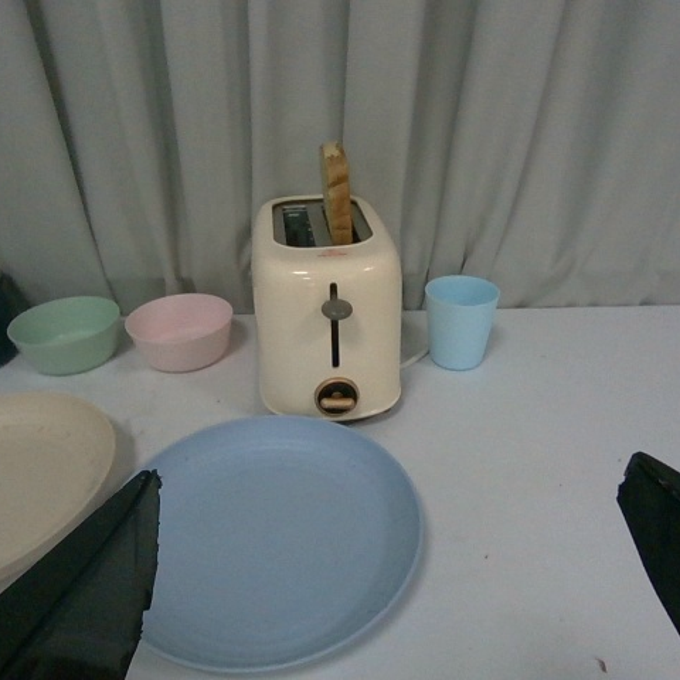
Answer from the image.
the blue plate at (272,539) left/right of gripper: left
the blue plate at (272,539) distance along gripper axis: 215 mm
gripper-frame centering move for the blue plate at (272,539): left: 45 mm / down: 264 mm
